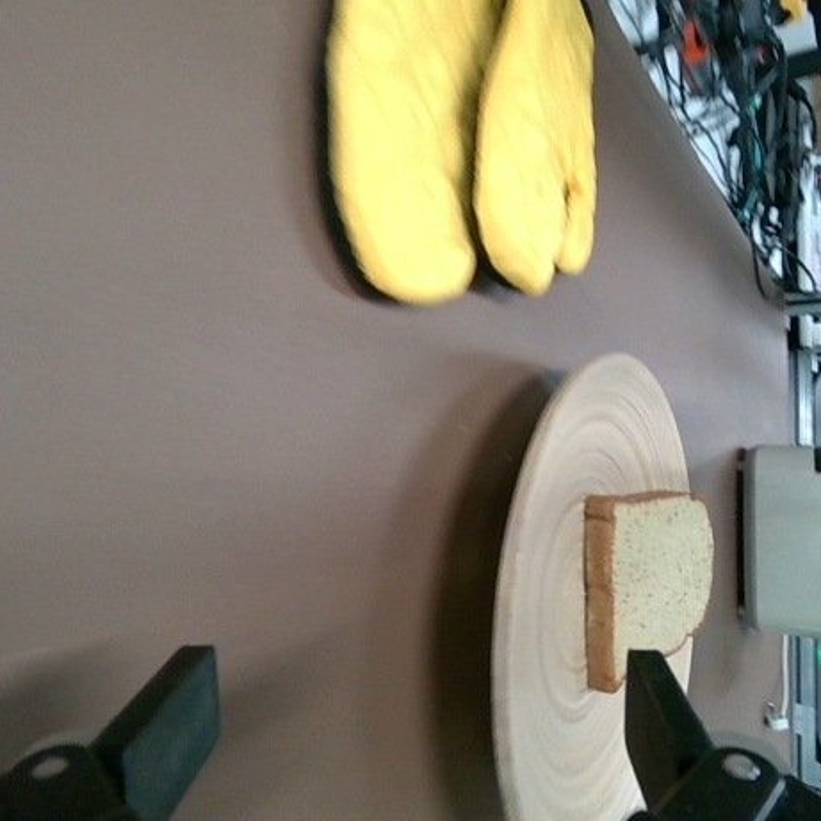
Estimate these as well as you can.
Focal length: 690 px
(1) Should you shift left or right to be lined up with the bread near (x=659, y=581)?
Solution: right
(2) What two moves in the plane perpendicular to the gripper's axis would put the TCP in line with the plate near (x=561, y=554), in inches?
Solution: 2.3 inches right, 1.4 inches down
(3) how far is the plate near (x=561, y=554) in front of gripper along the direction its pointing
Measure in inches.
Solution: 7.5 inches
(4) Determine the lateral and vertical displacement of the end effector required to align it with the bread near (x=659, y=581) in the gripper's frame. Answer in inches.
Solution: 4.8 inches right, 2.6 inches down
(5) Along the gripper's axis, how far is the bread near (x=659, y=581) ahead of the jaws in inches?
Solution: 9.4 inches
